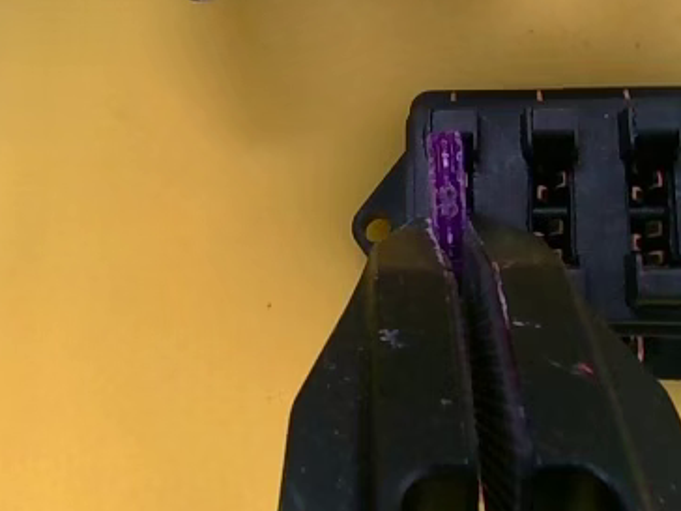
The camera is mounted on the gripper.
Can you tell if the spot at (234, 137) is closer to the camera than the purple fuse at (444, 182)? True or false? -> false
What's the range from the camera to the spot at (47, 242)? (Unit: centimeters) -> 14.6 cm
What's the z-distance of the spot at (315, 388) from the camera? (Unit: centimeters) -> 6.7 cm
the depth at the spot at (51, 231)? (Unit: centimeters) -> 14.6 cm
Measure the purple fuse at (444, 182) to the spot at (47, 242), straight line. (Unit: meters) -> 0.085 m
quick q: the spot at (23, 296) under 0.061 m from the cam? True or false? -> false
